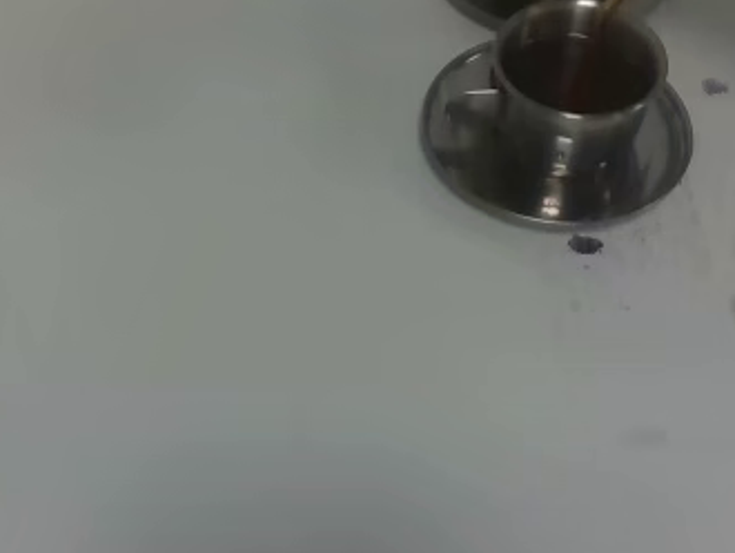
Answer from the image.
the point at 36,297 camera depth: 17.0 in
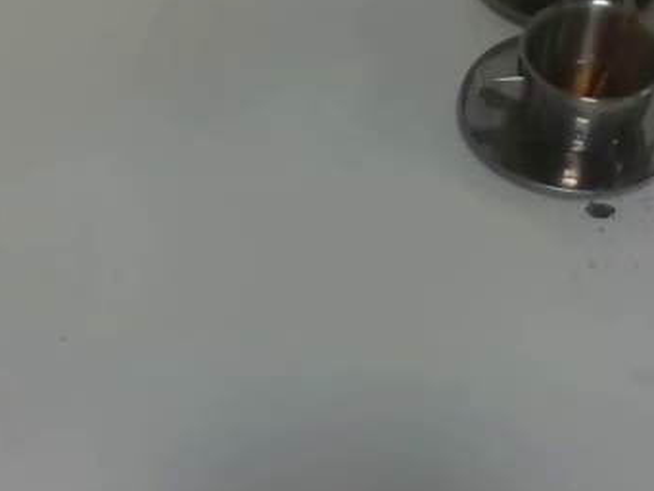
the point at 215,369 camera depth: 16.1 in
